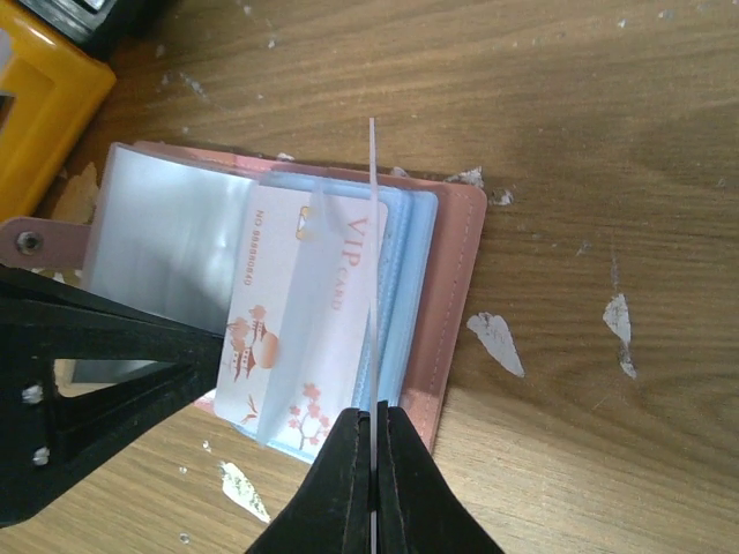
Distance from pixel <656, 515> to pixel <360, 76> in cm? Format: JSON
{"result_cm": 16.3}
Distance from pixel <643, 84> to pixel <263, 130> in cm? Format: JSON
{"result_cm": 13.1}
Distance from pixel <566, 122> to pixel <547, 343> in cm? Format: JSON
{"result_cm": 6.5}
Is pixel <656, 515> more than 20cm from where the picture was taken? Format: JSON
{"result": false}
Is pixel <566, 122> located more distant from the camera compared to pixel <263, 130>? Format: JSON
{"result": false}
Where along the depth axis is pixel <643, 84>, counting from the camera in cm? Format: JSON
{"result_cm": 12.4}
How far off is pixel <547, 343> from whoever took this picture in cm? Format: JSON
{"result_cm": 13.2}
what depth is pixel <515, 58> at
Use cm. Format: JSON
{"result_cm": 13.9}
